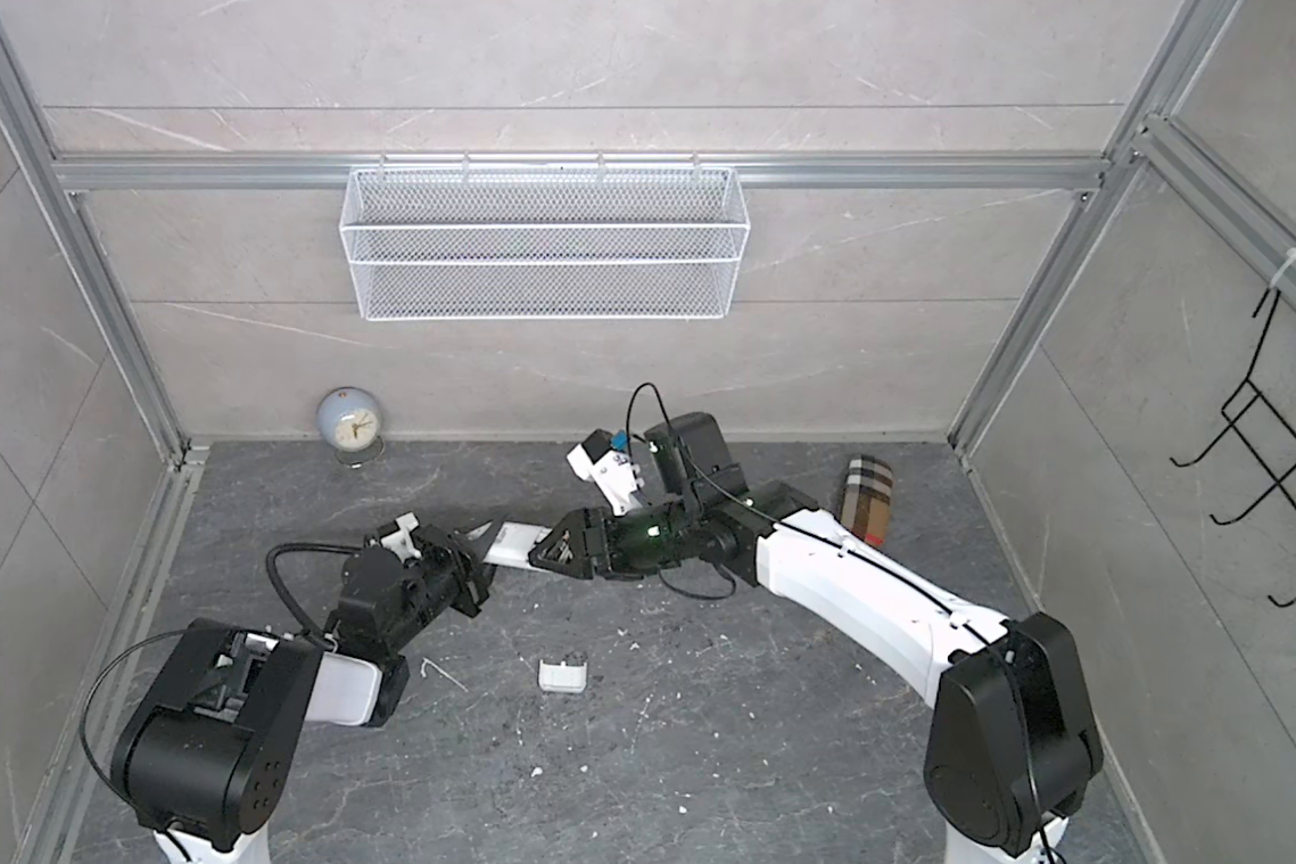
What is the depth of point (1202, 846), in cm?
85.4
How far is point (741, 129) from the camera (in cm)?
91.4
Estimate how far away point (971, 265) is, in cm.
105.2
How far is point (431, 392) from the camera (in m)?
1.199
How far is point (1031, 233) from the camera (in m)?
1.015
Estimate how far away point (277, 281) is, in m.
1.053
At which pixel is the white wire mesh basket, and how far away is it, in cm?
(422, 253), 90.0 cm
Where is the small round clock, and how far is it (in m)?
(348, 419), 1.161 m
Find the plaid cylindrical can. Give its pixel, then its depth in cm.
(868, 479), 114.2 cm
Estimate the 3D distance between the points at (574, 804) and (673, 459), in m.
0.401
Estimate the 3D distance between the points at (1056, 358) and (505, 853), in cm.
92.8
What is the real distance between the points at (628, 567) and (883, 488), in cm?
53.1
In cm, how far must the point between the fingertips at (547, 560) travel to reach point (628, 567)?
10.2
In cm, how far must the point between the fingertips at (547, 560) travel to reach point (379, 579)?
18.8
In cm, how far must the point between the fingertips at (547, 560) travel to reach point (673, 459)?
19.5
